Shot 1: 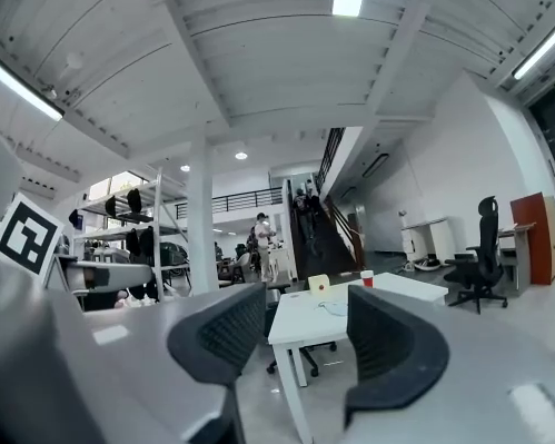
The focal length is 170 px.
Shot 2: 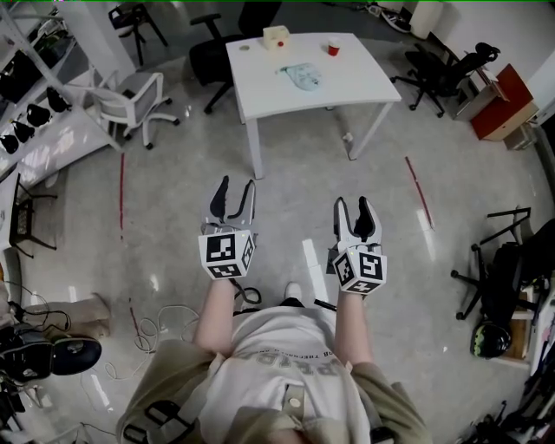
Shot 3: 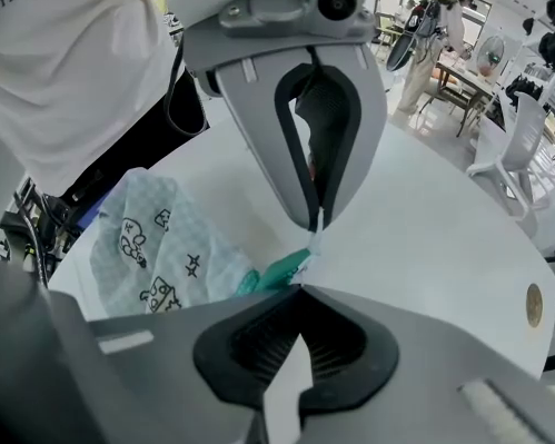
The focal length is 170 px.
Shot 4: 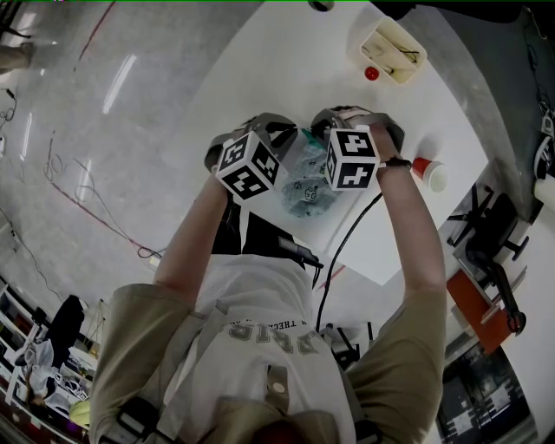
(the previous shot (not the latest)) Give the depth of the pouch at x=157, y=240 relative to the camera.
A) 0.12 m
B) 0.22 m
A) 0.12 m
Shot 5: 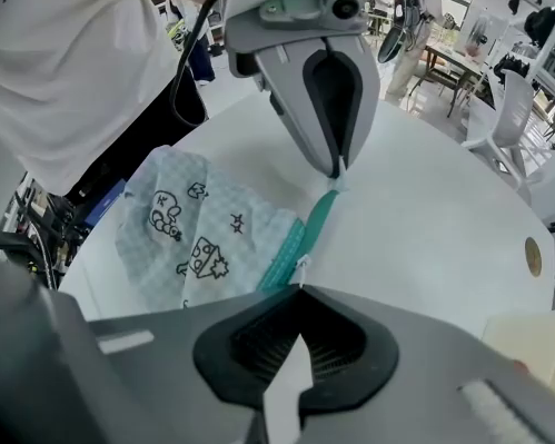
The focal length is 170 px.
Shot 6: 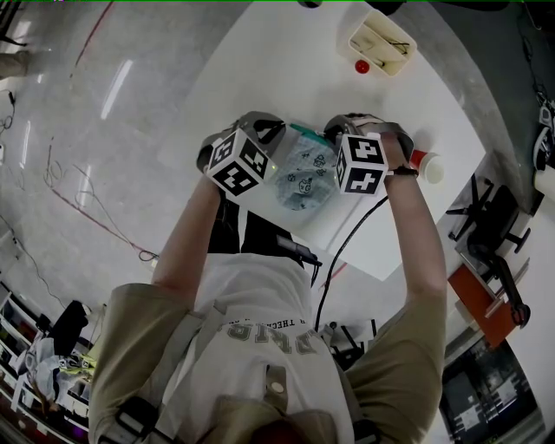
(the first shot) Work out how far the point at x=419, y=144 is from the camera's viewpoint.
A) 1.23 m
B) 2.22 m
B) 2.22 m
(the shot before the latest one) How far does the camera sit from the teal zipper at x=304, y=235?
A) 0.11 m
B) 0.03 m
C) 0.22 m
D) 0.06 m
A) 0.11 m
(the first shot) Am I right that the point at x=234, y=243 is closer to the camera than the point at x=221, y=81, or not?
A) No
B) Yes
A) No
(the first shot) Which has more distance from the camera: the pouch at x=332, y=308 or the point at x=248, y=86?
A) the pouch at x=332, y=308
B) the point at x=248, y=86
B) the point at x=248, y=86
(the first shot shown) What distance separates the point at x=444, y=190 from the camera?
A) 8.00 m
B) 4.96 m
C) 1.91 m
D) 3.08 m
C) 1.91 m
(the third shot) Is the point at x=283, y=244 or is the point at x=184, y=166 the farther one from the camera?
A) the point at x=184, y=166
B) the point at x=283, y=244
A) the point at x=184, y=166
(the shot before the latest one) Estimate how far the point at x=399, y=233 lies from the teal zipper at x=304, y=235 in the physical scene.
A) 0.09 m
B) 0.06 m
A) 0.09 m
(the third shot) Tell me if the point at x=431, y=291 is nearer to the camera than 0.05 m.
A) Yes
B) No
B) No
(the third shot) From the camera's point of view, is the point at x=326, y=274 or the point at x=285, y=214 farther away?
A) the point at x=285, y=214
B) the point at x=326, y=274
A) the point at x=285, y=214
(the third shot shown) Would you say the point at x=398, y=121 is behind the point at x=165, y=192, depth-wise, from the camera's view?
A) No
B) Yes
B) Yes
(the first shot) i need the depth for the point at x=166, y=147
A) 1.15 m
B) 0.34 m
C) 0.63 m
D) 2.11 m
D) 2.11 m
